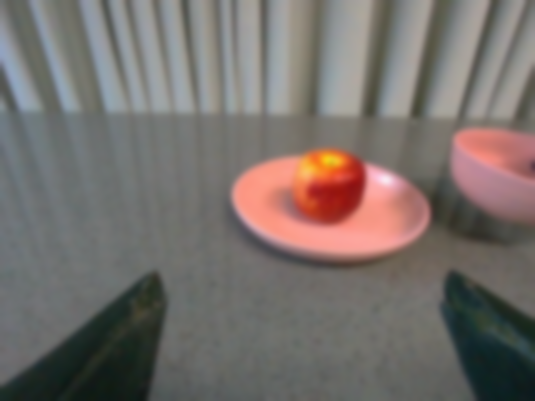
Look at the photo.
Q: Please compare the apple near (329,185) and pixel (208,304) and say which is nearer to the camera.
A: pixel (208,304)
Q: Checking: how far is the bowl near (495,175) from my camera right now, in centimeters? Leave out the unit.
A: 27.3
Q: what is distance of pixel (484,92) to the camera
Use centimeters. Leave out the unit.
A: 69.4
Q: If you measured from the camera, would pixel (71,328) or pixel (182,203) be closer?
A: pixel (71,328)
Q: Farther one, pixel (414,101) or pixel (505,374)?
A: pixel (414,101)
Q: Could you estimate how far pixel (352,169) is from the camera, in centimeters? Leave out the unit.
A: 30.6
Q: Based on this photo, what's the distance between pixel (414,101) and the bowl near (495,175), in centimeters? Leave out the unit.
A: 51.6
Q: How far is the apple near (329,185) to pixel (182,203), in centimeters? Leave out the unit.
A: 17.2
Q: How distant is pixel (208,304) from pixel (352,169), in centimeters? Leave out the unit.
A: 17.1
